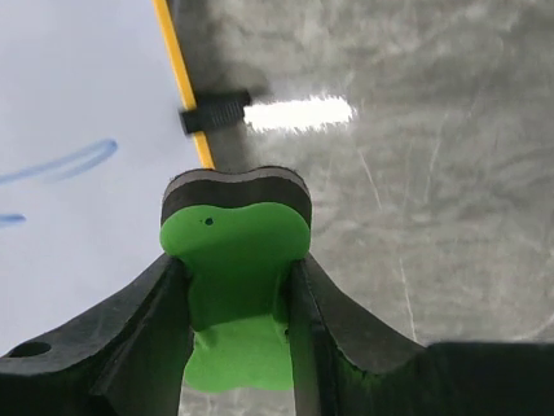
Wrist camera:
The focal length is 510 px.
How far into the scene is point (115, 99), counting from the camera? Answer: Approx. 22.9 cm.
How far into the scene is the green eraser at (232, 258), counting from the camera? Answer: Approx. 12.6 cm.
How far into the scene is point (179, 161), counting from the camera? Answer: Approx. 25.0 cm.
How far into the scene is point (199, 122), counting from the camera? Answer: Approx. 24.0 cm.
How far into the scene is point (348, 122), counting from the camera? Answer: Approx. 24.9 cm.
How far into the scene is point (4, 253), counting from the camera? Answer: Approx. 23.6 cm.
